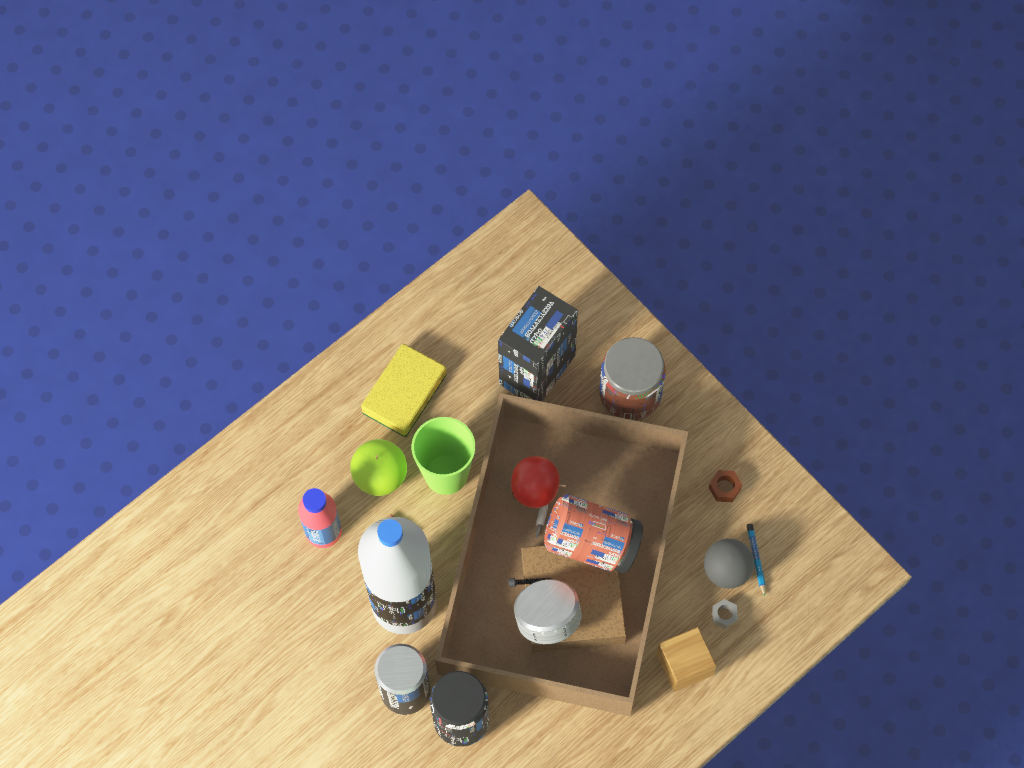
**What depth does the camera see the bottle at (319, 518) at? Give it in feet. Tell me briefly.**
Approximately 8.9 feet.

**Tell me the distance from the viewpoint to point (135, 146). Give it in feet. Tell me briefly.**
Approximately 12.8 feet.

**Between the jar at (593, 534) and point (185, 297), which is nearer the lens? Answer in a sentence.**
It's the jar at (593, 534).

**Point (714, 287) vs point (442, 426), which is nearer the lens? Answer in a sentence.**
Point (442, 426) is nearer.

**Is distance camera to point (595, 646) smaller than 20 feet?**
yes

